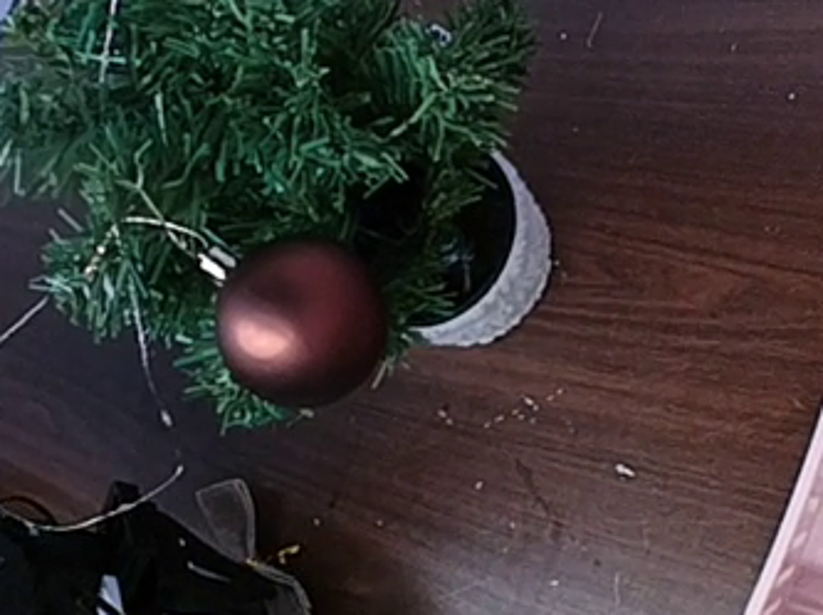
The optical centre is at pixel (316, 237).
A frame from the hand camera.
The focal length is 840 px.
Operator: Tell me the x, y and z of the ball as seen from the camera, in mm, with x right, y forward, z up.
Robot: [-4, 216, -20]
